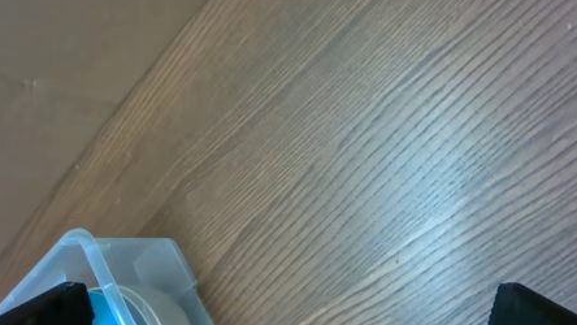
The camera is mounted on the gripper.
Operator: how far behind pixel column 507, row 142, depth-wise, is pixel column 320, row 256?
Robot: About 74 millimeters.
Operator: how far behind pixel column 538, row 181, depth-wise, is pixel column 211, row 92?
Robot: About 159 millimeters.
Operator: how far behind pixel column 426, row 1, depth-wise, is pixel column 268, row 170?
Robot: About 70 millimeters.
Operator: Where along the depth axis is pixel column 411, row 14, counting from the camera?
Robot: About 409 millimeters.
Operator: How far is pixel column 268, row 170 from pixel column 507, row 142?
Robot: About 240 millimeters.
